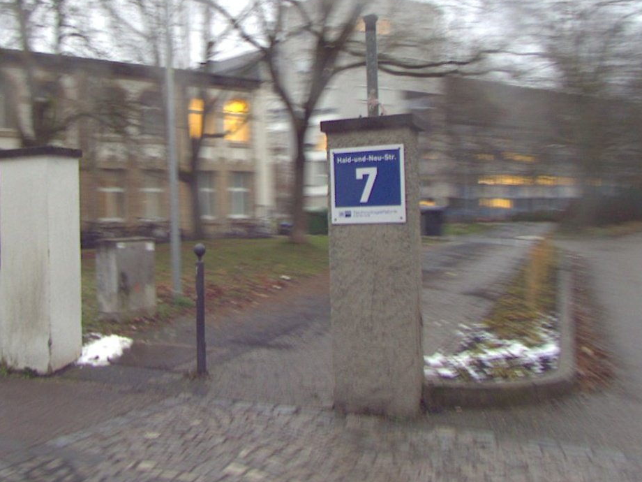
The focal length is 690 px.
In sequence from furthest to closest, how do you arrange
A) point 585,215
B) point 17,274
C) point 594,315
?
point 585,215
point 594,315
point 17,274

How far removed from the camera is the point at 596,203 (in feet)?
99.9

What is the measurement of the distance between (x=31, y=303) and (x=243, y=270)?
763cm

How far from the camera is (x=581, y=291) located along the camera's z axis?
1125 cm

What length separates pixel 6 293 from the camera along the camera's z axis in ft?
19.1

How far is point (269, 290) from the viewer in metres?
11.0

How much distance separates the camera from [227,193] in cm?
3341

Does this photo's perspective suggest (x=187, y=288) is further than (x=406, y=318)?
Yes

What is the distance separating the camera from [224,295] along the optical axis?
992 cm

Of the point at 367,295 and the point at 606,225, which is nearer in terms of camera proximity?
the point at 367,295

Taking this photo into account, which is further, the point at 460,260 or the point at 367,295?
the point at 460,260

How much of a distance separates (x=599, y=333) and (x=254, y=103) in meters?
28.6

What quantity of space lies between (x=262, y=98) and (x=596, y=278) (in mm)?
23745

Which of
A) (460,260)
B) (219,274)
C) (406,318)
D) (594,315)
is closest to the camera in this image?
(406,318)

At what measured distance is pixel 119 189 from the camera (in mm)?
29527

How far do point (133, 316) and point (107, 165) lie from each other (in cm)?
2231

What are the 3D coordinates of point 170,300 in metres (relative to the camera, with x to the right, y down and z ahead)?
(-2.03, 0.78, 9.17)

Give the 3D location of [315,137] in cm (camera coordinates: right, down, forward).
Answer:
(-61, -903, 6383)

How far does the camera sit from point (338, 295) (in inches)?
195

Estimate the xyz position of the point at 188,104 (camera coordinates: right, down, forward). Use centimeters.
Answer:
(-620, -613, 3166)

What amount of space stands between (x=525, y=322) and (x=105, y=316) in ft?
14.8

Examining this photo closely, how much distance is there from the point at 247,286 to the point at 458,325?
4.11 m

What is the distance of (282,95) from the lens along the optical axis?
18890 millimetres
